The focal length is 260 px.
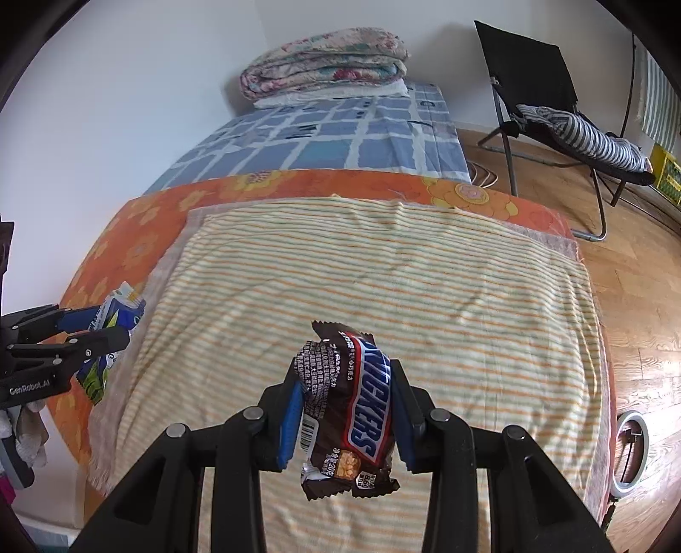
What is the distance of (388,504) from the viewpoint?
160mm

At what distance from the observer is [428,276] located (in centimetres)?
27.8

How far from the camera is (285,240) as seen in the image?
0.33 metres

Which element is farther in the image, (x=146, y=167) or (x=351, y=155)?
(x=146, y=167)

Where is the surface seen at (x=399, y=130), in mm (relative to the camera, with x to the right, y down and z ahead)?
(151, -439, 582)

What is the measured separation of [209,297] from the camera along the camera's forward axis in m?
0.29

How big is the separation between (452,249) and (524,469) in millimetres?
284

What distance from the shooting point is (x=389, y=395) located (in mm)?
97

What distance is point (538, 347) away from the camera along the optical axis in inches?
8.49

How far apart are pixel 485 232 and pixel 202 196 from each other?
533mm

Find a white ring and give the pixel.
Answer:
(630,451)

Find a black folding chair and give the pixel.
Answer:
(536, 85)

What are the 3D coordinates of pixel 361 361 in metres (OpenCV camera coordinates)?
(0.008, 0.027, 0.104)

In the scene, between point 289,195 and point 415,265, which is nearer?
point 415,265

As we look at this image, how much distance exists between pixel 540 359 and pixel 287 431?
261 mm

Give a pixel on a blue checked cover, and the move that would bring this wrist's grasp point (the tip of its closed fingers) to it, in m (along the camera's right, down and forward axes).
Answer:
[324,141], offset (-0.049, -0.438, 0.463)

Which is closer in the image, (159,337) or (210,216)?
(159,337)

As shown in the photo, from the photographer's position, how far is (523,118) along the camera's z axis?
1.801ft

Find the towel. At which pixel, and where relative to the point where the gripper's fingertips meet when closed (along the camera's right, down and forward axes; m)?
(383, 272), offset (0.044, -0.062, 0.156)

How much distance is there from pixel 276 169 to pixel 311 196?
0.21m

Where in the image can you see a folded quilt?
(324, 64)

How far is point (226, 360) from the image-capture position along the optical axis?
247 millimetres
